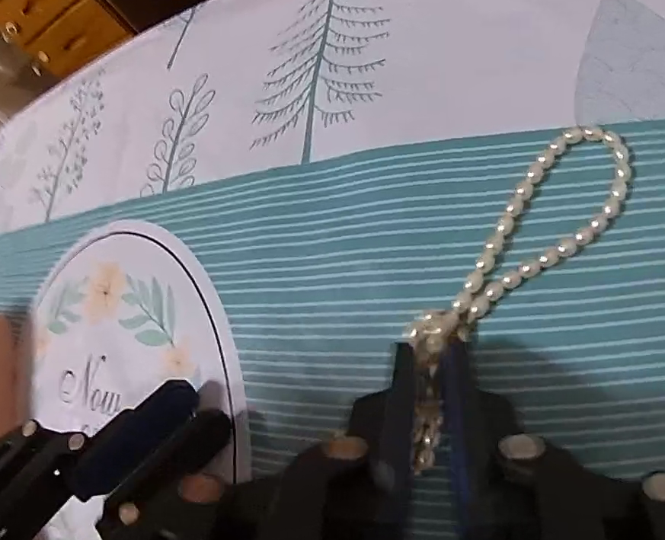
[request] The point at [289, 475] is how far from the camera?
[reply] 0.077 m.
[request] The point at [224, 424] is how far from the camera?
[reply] 0.156 m.
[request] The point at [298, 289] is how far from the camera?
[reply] 0.163 m.
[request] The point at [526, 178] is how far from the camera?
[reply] 0.135 m.
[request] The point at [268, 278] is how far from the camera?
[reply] 0.170 m.
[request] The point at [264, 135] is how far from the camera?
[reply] 0.196 m.
